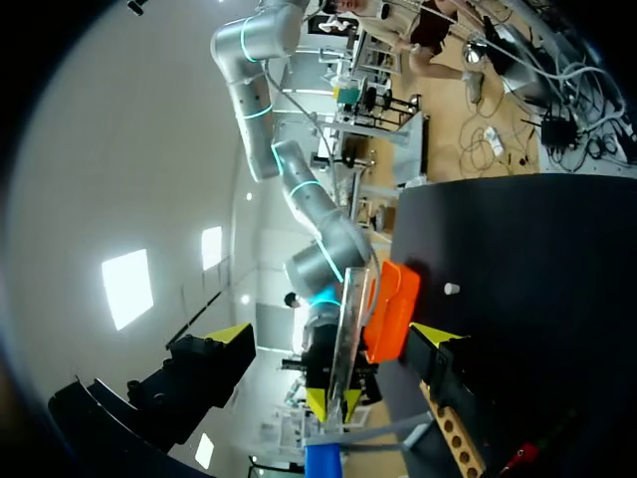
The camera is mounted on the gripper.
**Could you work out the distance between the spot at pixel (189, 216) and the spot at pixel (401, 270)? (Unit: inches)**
approximately 105.3 in

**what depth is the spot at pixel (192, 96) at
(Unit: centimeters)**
approximately 158.5 cm

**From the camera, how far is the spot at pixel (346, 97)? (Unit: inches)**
approximately 80.8 in

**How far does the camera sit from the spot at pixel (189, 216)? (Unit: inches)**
approximately 88.9 in

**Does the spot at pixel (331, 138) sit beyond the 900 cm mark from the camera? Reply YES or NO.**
NO

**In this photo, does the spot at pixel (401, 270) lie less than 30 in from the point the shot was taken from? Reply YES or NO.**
YES

